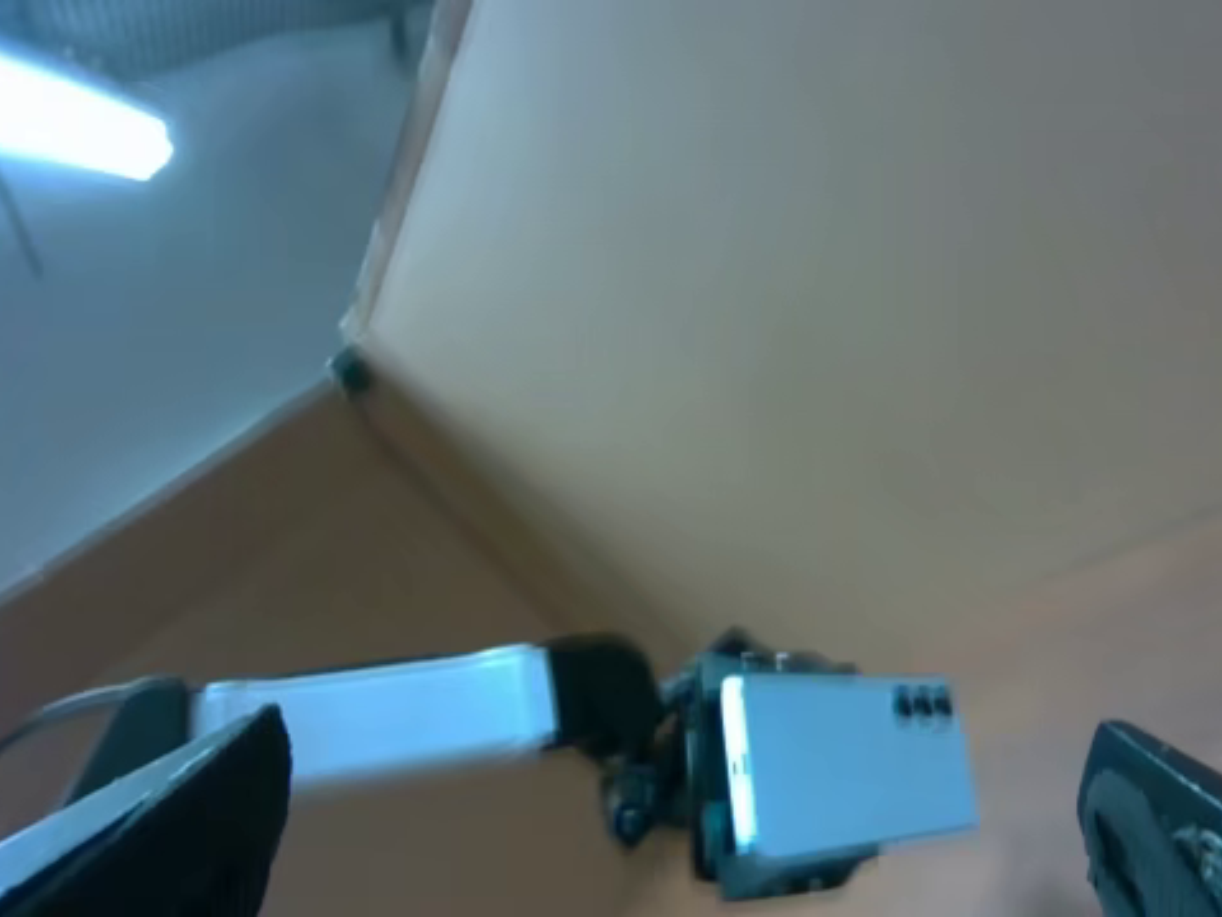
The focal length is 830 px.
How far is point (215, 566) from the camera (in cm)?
98.6
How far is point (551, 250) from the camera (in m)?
0.868
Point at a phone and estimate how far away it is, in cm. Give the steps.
Location: (843, 742)
Opposite edges: (840, 676), (858, 846)
Size in pixels = sqrt((858 - 840)^2 + (846 - 676)^2) = 171 px
Real size: about 6.9 cm
Distance from the camera = focal length * real size / size in pixels = 830 * 6.9 / 171 = 33.5 cm
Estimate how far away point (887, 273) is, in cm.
67.1
